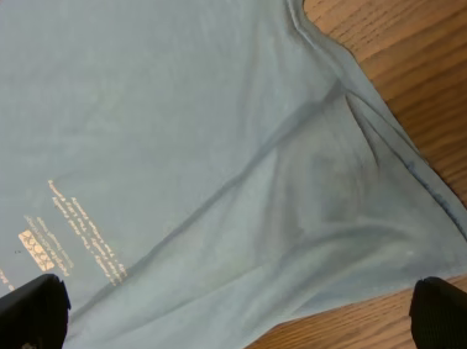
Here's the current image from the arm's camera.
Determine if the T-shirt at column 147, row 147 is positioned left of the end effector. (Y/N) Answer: Y.
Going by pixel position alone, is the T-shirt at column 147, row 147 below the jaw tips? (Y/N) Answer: N.
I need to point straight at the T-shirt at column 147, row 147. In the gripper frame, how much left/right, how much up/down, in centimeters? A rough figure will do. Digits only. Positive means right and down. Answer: (-7, 5)
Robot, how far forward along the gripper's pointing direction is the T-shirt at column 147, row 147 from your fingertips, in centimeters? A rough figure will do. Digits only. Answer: 20
